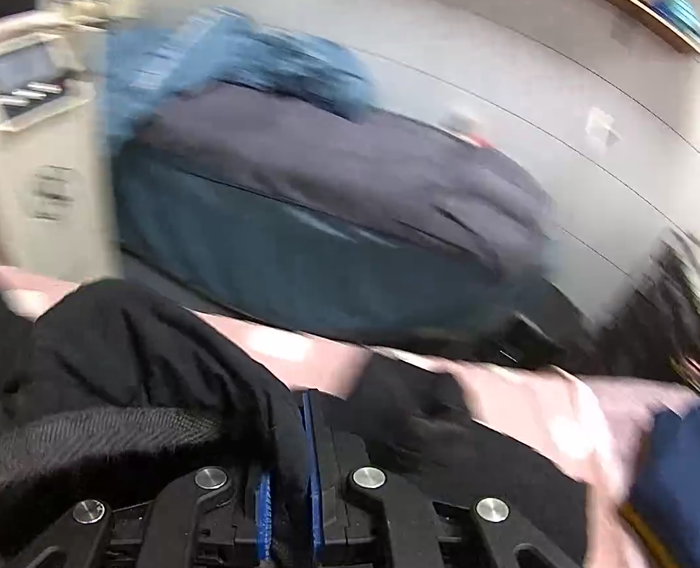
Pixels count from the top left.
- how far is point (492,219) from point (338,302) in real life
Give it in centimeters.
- Roughly 49.5 centimeters.
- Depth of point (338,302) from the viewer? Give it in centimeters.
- 116.0 centimeters, roughly.
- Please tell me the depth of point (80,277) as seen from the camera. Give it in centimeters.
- I'd say 102.4 centimeters.
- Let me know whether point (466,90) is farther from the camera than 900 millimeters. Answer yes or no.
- yes
